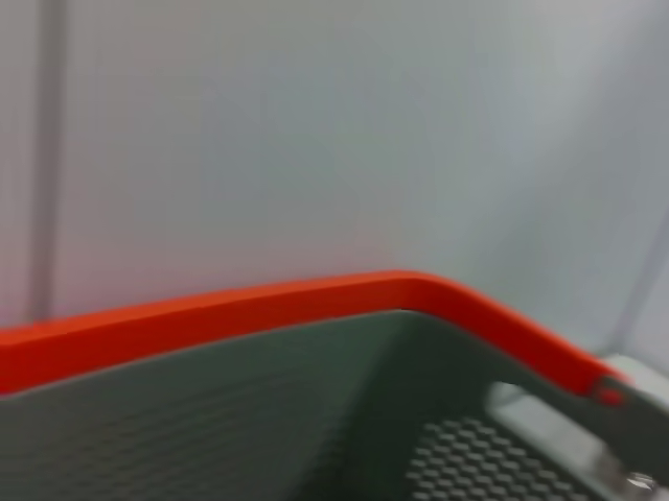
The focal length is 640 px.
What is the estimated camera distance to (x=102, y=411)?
10.75 inches

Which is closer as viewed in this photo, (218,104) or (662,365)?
(218,104)

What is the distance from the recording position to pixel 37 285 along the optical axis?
0.257 m

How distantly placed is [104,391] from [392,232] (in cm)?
20.2

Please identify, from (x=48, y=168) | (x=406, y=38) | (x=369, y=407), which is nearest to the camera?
(x=48, y=168)

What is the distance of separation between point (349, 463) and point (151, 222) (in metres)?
0.231

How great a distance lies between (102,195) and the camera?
25.8cm

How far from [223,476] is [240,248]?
12.9 cm

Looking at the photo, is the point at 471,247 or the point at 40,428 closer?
the point at 40,428

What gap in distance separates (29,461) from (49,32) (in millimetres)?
167

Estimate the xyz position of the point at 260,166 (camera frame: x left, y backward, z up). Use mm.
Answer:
(32, -307, 43)

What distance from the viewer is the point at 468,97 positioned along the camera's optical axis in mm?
392

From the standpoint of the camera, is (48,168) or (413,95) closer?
(48,168)

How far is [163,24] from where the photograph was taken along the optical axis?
0.799 ft

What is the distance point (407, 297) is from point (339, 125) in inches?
4.57

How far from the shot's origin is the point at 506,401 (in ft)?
1.264

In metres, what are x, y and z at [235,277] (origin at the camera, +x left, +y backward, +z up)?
(0.047, -0.328, -0.012)

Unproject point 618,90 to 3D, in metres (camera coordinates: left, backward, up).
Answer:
(-0.237, -0.524, 0.134)

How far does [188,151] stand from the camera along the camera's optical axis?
0.276 metres

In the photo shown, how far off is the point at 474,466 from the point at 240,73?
0.269 meters

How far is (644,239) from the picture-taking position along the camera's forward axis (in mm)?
749

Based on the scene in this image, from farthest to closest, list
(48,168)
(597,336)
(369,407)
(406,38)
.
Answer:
(597,336), (369,407), (406,38), (48,168)

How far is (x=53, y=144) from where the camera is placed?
23.6 cm
